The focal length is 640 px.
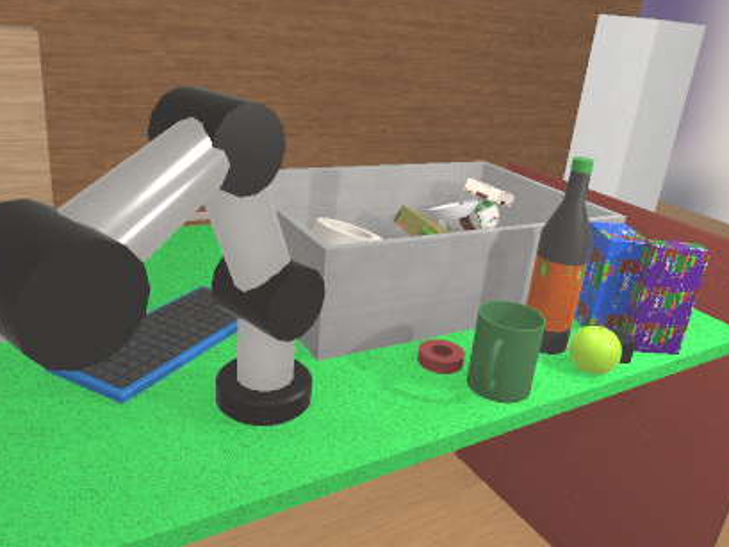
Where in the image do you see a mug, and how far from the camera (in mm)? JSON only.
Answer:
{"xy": [505, 351], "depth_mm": 835}

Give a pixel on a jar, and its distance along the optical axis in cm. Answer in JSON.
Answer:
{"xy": [475, 218], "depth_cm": 129.6}

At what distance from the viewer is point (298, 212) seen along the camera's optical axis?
125.7 centimetres

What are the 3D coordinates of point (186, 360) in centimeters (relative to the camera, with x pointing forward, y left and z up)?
(87.7, 24.0, -11.7)

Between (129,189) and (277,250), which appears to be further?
(277,250)

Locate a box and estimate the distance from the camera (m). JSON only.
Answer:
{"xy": [608, 275], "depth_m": 1.034}

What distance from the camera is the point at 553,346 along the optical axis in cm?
99.5

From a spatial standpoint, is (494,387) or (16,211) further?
(494,387)

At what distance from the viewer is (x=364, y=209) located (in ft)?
4.36

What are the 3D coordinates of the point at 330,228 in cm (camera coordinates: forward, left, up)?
(101.1, 5.3, 7.0)

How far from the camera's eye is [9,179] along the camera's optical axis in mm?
2172

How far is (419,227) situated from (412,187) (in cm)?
20.4

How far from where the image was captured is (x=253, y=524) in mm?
1837

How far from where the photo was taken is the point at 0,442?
70.6 cm

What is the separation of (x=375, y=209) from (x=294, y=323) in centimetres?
63.9

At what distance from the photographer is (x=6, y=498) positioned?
63.5 cm

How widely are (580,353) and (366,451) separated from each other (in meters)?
0.37

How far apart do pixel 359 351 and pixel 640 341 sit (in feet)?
1.50

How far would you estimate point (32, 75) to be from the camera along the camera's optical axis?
2.09 metres

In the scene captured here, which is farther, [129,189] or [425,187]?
[425,187]
